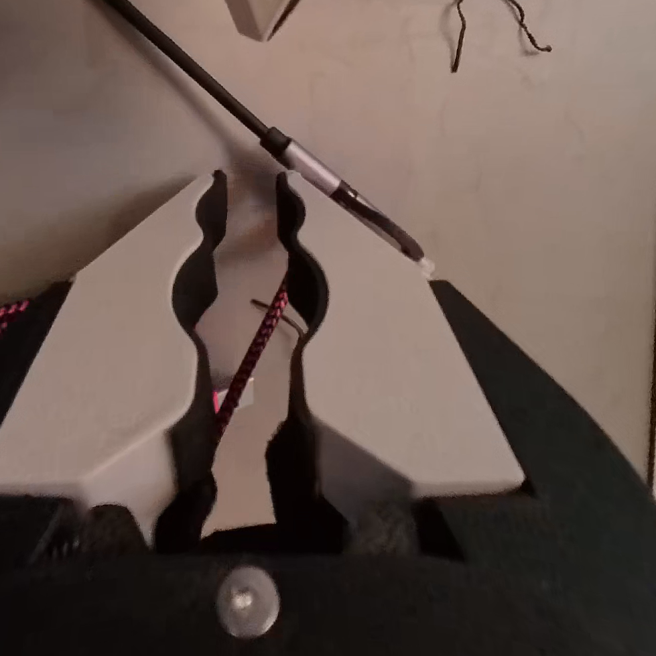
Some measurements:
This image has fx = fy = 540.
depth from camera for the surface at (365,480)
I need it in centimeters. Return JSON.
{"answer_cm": 7.4}
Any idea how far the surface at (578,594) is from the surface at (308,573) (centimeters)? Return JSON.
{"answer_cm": 2.7}
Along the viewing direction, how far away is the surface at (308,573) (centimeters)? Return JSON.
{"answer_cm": 5.7}
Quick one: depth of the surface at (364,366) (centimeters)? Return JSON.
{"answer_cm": 8.2}
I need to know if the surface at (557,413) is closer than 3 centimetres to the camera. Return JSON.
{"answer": false}
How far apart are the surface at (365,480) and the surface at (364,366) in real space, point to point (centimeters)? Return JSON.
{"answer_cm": 1.6}
